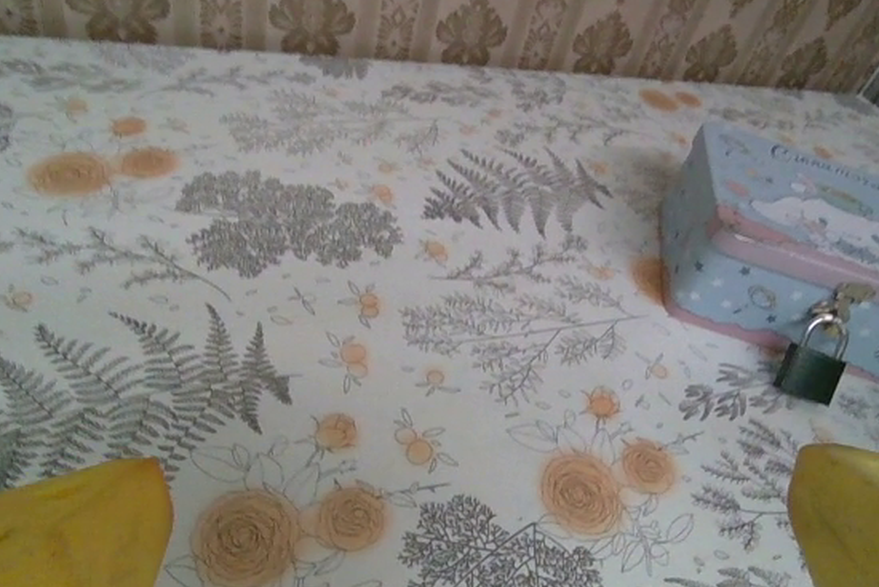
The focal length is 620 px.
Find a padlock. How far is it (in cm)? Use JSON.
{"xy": [809, 373], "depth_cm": 35.9}
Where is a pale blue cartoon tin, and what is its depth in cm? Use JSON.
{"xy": [771, 223], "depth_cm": 35.8}
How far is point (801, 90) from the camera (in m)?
0.754
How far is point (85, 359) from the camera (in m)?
0.278
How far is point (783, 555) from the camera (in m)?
0.292
